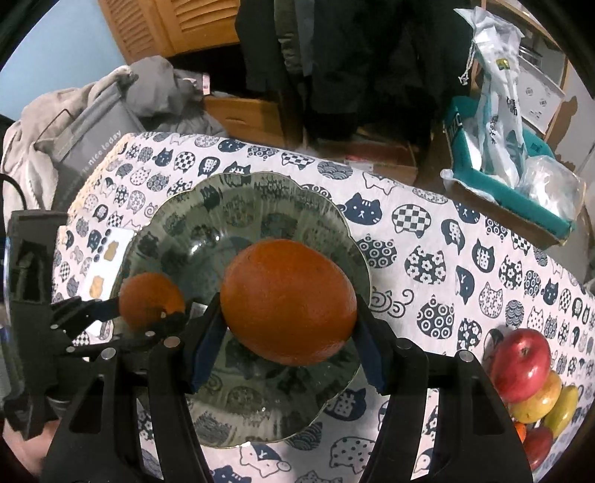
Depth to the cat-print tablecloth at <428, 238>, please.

18.9cm

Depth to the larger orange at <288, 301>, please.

8.7cm

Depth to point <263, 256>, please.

9.8cm

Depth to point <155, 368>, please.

5.8cm

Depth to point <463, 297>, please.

17.0cm

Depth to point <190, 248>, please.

25.4cm

